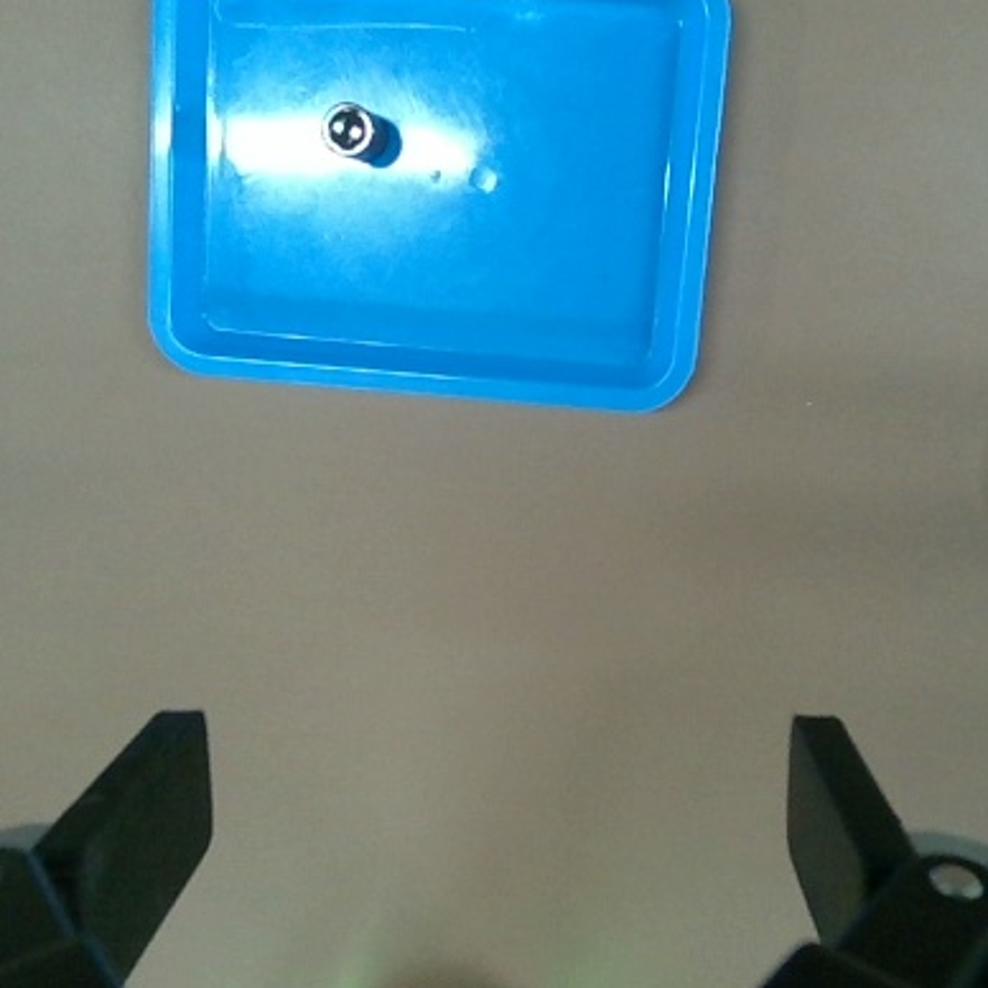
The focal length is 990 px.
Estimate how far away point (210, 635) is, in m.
0.656
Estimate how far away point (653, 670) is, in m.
0.653
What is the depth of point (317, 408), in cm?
62.9
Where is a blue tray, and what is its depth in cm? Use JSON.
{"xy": [436, 146], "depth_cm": 60.0}
